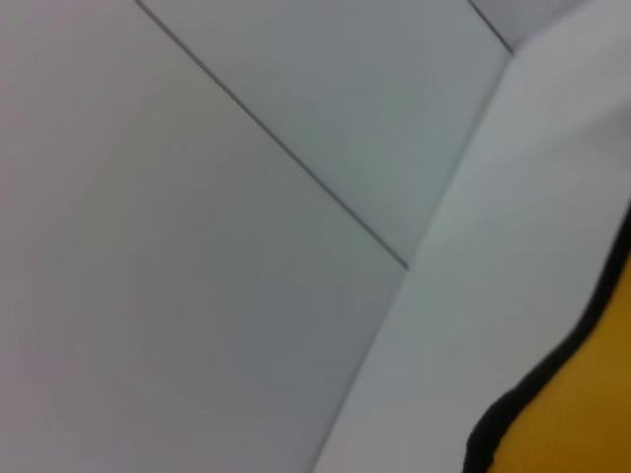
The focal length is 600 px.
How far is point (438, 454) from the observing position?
1.267ft

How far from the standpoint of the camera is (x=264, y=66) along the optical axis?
54.2 centimetres

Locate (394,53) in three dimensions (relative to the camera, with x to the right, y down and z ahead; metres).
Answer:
(0.091, -0.197, 0.640)

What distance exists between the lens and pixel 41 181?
41.6cm

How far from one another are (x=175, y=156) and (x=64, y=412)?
20.4 cm

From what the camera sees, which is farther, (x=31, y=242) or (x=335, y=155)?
(x=335, y=155)

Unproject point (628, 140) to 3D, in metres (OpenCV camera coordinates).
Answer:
(0.243, -0.075, 0.461)

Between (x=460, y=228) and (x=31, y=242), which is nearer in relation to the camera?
(x=31, y=242)

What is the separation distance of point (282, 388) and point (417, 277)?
0.548 feet

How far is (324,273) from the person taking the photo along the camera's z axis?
0.537 metres

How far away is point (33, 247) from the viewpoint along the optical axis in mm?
404

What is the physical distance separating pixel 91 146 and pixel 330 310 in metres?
0.240

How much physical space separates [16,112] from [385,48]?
372 millimetres

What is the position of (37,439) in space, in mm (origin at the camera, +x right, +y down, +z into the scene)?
(-172, 128, 386)

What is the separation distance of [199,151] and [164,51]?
0.280 ft

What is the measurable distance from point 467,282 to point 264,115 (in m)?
0.227

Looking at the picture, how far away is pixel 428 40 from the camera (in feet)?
2.201

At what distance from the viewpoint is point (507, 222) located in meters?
0.512

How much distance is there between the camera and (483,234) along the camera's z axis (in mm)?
527

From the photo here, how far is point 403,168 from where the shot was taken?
2.029 ft
